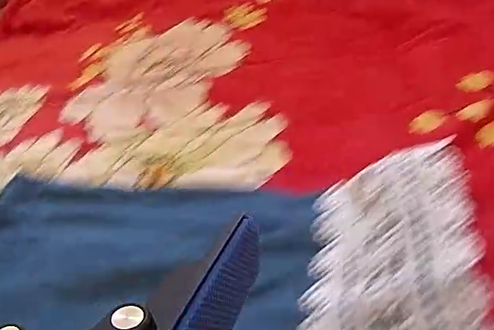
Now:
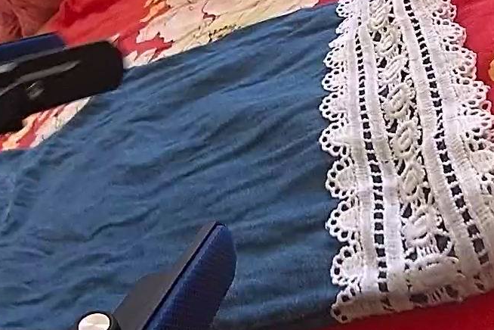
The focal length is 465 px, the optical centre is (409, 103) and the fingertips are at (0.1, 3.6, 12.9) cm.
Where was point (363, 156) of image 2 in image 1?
out of view
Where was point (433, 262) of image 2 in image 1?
out of view
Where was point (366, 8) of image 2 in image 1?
[361, 254]
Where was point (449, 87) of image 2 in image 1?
out of view
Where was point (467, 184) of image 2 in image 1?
out of view
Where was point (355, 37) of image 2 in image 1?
[342, 304]
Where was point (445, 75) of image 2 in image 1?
out of view
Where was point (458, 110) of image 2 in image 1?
out of view
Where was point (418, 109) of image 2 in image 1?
out of view
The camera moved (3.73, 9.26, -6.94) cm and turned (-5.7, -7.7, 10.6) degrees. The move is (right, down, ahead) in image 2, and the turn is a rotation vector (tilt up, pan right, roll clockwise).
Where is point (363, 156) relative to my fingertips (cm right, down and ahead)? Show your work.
Same point in image 1: out of view, so can't triangulate
Depth by eye ≈ 17.4 cm
Right of the camera = (x − centre x) × depth ÷ focal length = (363 − 409) × 17.4 ÷ 465 = -1.7 cm
Down from the camera = (y − centre y) × depth ÷ focal length = (156 − 103) × 17.4 ÷ 465 = 2.0 cm
Offset = (right, down, depth) − fingertips = (-1.7, 2.0, 17.4) − (0.1, 3.6, 12.9) = (-1.8, -1.6, 4.5) cm
Between the fingers? no
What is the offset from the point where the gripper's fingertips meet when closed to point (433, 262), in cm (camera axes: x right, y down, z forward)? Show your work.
Same point in image 1: out of view, so can't triangulate
Depth by eye ≈ 13.3 cm
Right of the camera ≈ 0.7 cm
Down from the camera ≈ 4.7 cm
Offset = (right, down, depth) − fingertips = (0.7, 4.7, 13.3) − (0.1, 3.6, 12.9) = (0.6, 1.1, 0.4) cm
Between the fingers? maybe
